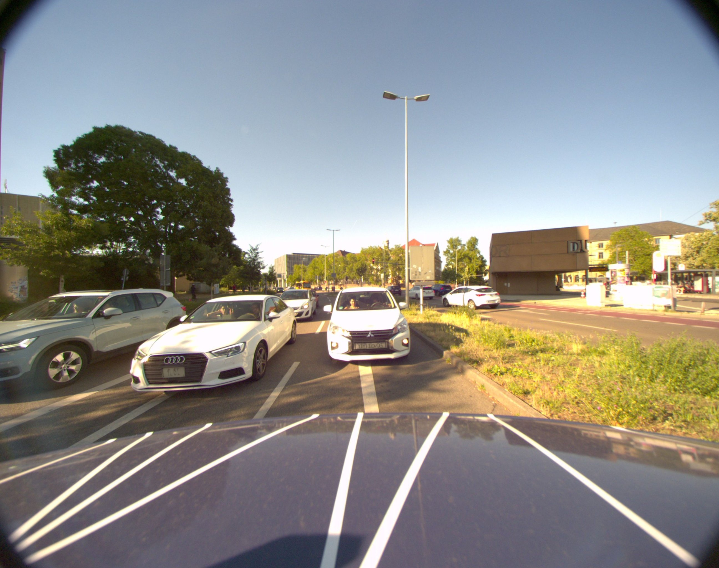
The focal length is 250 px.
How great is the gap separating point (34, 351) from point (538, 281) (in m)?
39.5

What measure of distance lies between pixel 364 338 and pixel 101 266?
13039mm

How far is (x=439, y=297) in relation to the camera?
2949 centimetres

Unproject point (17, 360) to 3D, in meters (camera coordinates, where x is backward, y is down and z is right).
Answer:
(-3.67, 1.06, -4.98)

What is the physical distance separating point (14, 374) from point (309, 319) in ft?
26.5

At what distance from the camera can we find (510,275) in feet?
108

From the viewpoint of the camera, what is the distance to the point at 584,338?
7661 mm

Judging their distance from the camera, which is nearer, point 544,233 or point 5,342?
point 5,342

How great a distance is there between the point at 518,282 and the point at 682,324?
81.6ft

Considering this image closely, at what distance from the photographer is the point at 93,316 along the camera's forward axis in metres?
4.90

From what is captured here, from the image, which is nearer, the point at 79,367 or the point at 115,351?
the point at 79,367

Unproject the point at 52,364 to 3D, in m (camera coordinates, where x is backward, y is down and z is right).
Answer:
(-4.07, 1.24, -4.96)

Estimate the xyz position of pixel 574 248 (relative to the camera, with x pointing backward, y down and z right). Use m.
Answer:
(-27.44, -4.20, 23.21)

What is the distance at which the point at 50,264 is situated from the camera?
9.49 meters

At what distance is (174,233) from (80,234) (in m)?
23.7

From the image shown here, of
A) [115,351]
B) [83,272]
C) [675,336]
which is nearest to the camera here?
[115,351]

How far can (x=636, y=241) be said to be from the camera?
7988 cm

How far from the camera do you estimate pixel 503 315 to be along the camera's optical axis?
13180 mm

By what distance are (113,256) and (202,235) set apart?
60.8 ft

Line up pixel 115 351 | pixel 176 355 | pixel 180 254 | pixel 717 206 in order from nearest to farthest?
pixel 176 355
pixel 115 351
pixel 180 254
pixel 717 206

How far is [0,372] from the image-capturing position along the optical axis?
357 centimetres

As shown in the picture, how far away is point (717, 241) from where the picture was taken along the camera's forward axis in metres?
50.0
